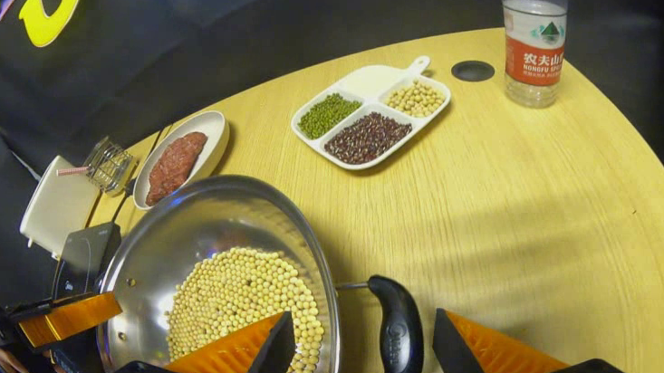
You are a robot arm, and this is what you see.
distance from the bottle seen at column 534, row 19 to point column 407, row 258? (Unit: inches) around 9.9 inches
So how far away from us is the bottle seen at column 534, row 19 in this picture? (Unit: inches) around 6.2 inches
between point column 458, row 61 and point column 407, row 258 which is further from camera point column 458, row 61
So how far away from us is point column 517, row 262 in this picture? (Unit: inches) around 6.5 inches
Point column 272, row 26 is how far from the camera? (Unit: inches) around 17.3 inches
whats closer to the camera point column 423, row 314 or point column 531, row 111 point column 423, row 314
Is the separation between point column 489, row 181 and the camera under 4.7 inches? no
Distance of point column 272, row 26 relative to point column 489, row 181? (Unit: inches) around 18.1 inches
